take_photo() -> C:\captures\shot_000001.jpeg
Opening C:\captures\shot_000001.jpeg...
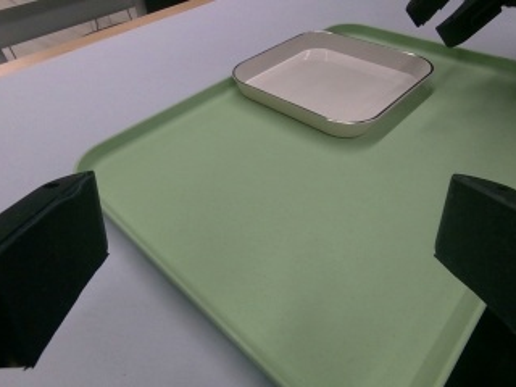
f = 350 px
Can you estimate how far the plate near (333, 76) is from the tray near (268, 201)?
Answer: 0.185 m
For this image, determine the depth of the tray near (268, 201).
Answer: 0.240 m
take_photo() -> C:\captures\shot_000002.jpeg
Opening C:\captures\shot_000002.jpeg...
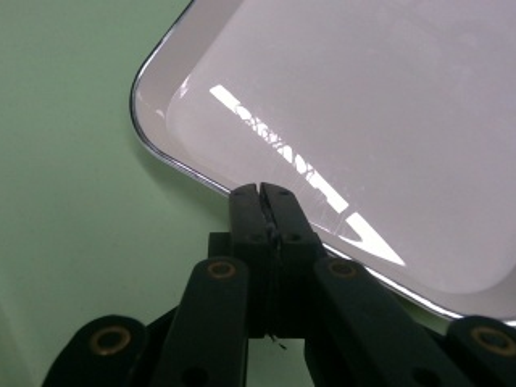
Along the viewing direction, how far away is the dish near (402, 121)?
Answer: 0.136 m
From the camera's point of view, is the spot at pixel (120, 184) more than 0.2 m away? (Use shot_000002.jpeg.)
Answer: No
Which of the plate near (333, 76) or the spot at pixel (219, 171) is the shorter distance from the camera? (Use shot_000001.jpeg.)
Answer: The spot at pixel (219, 171)
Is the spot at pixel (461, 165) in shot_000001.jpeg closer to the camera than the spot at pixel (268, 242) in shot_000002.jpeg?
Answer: No
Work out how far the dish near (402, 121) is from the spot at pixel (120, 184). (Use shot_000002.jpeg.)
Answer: 0.112 m
